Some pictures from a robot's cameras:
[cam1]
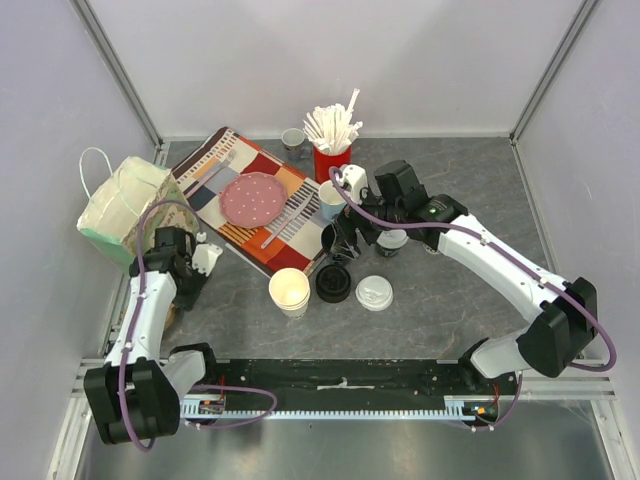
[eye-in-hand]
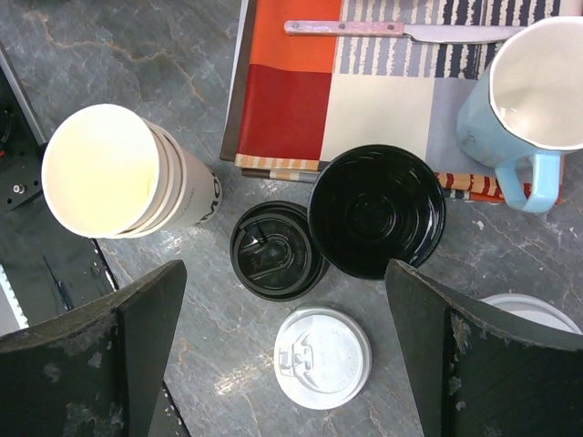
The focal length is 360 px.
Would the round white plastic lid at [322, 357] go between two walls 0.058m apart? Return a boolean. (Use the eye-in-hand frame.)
False
